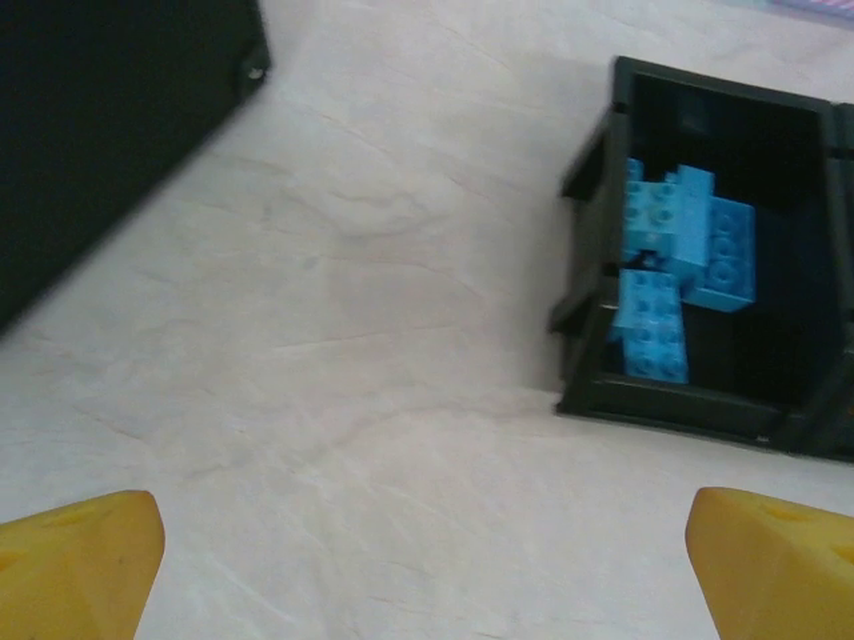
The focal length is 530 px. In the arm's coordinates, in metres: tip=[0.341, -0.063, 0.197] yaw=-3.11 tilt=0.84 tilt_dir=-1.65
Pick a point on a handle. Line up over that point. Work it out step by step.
Handle: pixel (108, 120)
Spot straight below the gripper: (377, 526)
Error right in the picture ≈ -0.132 m
Error up in the picture ≈ 0.173 m
Picture right, in the arm's axes = (cos(yaw), sin(yaw)) = (cos(-3.11), sin(-3.11)) = (-1.000, -0.032)
Picture up, in the arm's axes = (-sin(yaw), cos(yaw)) = (0.032, -1.000)
Move = error right × picture right + error up × picture up = -0.132 × (-1.000, -0.032) + 0.173 × (0.032, -1.000) = (0.138, -0.169) m
New position = tip + move = (0.341, -0.063) + (0.138, -0.169) = (0.479, -0.232) m
Length of the move = √(0.138² + (-0.169)²) = 0.218 m
Lined up already (within 0.02 m)? 0.218 ≥ 0.02, so no
